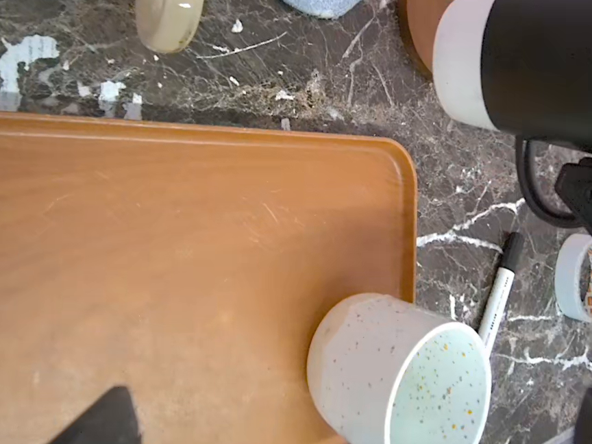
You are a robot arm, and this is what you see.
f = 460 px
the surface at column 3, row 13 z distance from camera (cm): 23
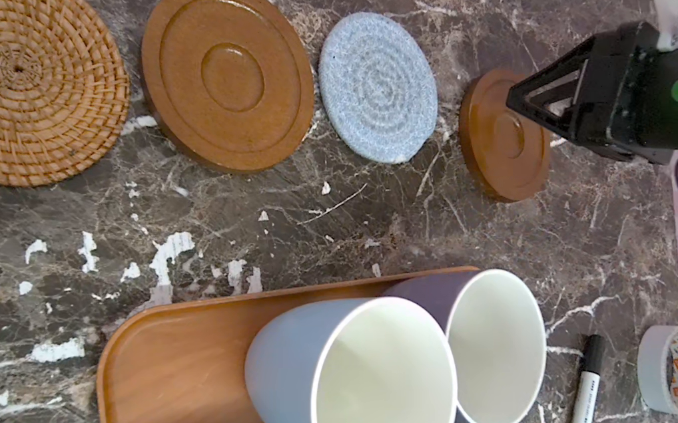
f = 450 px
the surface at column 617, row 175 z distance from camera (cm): 53
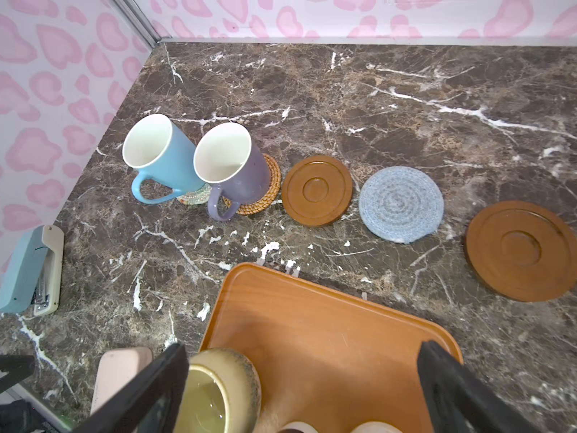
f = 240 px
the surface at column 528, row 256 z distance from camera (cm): 26
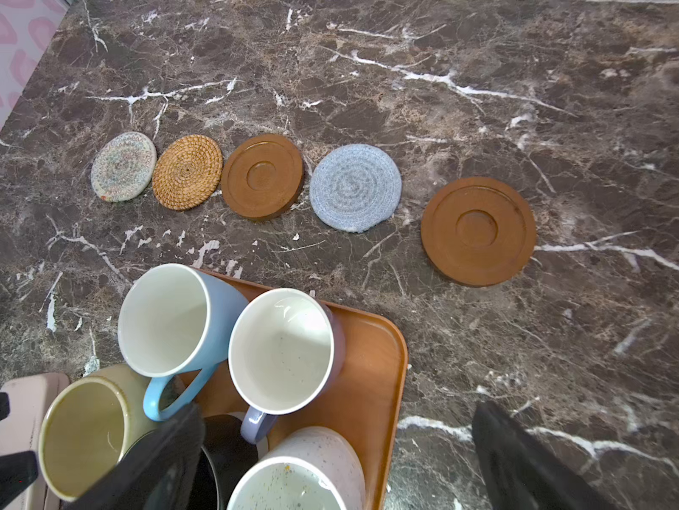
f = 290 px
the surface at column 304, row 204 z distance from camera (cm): 35
